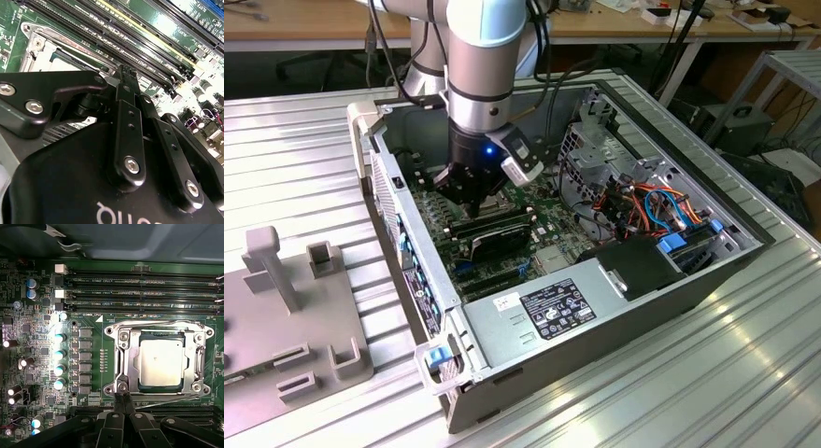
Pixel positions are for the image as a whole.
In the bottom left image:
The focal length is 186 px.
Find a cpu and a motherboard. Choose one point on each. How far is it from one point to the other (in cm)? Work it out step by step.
Cpu: at (161, 364), depth ≈ 17.0 cm
Motherboard: at (85, 298), depth ≈ 16.8 cm
Offset across the image ≈ 9.1 cm
Depth offset = 17.0 - 16.8 = 0.2 cm
Distance = √(offset across the image² + depth offset²) = √(9.1² + 0.2²) = 9.1 cm
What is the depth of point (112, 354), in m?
0.175
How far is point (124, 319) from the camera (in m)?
0.173
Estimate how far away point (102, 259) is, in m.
0.170
